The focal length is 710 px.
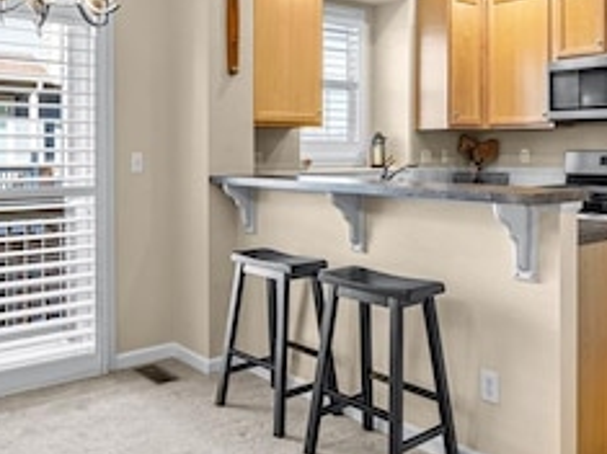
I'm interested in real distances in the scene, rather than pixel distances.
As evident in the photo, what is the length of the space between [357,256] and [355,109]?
8.27 ft

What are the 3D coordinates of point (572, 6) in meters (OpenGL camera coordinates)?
(1.85, 1.57, -5.09)

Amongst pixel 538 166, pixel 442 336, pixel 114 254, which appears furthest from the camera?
pixel 538 166

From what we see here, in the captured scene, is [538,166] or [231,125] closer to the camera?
[231,125]

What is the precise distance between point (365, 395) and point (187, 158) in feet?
5.42

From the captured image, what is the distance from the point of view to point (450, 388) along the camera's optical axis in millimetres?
3041

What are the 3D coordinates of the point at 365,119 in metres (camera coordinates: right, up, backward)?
(0.46, 0.88, -5.69)

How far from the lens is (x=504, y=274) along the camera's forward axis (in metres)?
2.80

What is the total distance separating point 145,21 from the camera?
3814 millimetres

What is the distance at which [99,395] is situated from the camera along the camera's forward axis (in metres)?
3.54

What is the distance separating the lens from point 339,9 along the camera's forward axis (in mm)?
5453

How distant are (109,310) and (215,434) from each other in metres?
1.07

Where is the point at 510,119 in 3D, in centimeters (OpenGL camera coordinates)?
(152, 84, -552)

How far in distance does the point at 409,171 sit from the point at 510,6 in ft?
4.77

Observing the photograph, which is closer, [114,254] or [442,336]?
[442,336]

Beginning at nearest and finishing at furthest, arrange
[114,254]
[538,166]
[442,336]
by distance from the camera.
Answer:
[442,336] < [114,254] < [538,166]

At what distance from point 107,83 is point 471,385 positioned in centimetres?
230

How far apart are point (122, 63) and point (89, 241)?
0.99 meters

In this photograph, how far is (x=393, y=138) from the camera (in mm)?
5701

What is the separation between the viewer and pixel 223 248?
397 centimetres

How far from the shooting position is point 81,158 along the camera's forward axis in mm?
3676

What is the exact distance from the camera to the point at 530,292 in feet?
8.92
